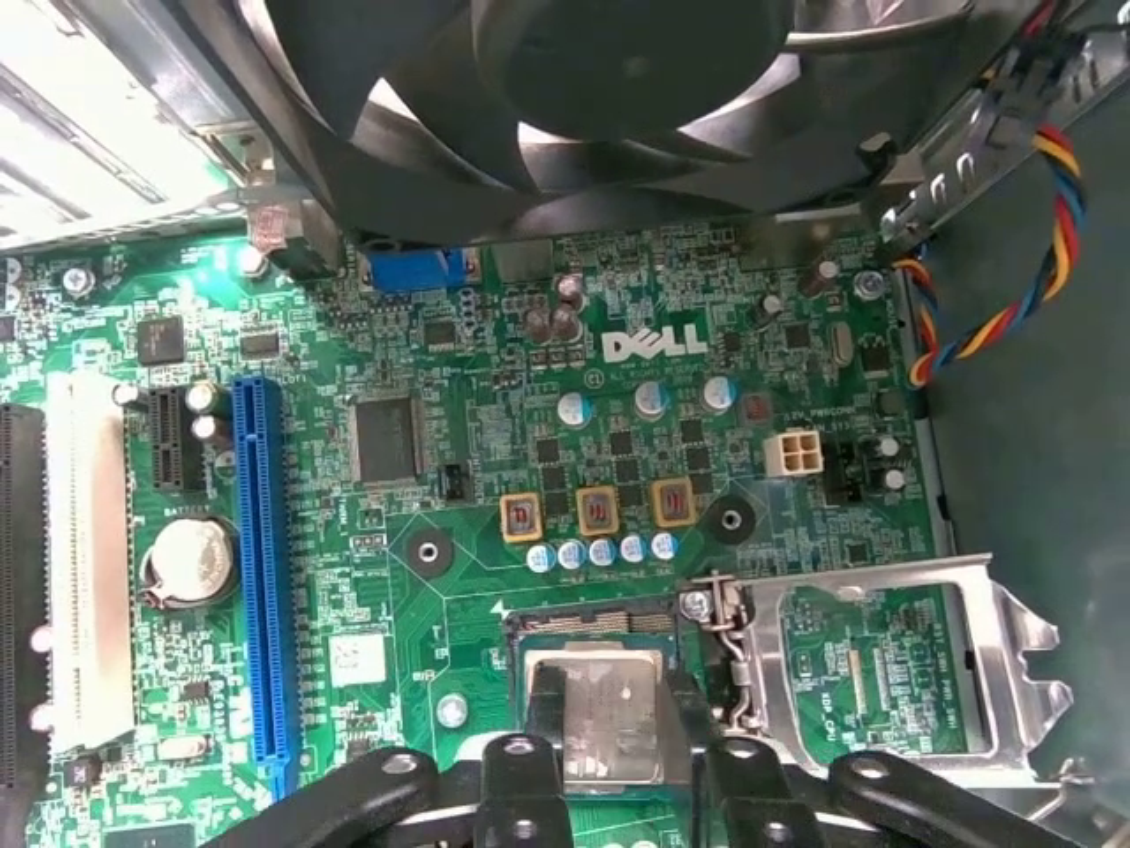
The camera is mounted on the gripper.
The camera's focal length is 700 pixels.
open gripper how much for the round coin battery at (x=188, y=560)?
roughly 2.3 cm
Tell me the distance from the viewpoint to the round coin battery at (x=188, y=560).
The round coin battery at (x=188, y=560) sits about 16.4 cm away.
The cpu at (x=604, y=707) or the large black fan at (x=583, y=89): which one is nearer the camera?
The large black fan is closer to the camera.
